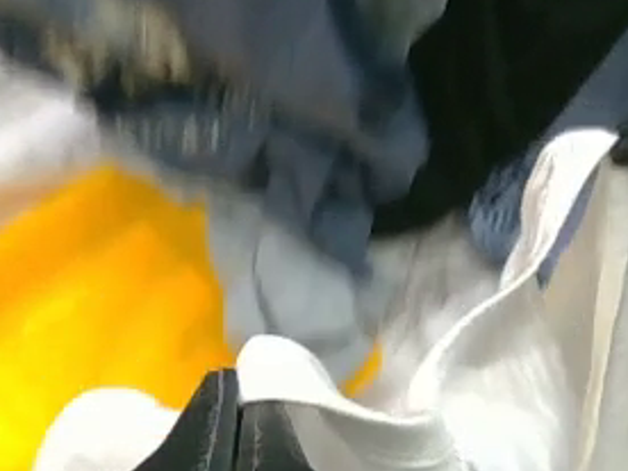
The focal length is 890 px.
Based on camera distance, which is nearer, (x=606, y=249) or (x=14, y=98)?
(x=606, y=249)

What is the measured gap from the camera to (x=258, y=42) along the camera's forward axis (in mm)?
508

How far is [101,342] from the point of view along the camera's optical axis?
619 mm

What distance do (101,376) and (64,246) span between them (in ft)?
0.34

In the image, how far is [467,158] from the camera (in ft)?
2.17

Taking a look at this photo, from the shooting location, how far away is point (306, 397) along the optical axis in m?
0.14

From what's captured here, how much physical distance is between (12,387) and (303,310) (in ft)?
0.69

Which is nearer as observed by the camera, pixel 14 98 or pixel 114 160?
pixel 114 160

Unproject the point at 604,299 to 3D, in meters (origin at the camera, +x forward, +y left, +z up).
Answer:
(0.305, -0.099, -0.022)

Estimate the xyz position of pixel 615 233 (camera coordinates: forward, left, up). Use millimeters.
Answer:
(316, -106, 0)

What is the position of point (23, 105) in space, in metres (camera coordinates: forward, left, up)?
(0.764, 0.249, 0.110)

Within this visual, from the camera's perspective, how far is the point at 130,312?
63.8 cm

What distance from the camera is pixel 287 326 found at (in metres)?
0.54

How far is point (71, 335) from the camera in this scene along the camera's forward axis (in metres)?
0.62

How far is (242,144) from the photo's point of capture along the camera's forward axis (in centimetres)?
57.2

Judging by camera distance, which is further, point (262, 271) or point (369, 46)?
point (262, 271)

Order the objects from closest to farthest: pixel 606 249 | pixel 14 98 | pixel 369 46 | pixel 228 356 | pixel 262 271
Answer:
pixel 606 249 → pixel 369 46 → pixel 262 271 → pixel 228 356 → pixel 14 98

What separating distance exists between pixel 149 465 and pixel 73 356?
529 mm

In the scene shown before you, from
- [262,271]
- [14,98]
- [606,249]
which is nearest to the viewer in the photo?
[606,249]

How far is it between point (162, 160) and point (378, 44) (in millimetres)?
165

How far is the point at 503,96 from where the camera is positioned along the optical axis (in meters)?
0.64

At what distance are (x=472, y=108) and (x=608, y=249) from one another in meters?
0.34

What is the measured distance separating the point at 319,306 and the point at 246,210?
3.92 inches
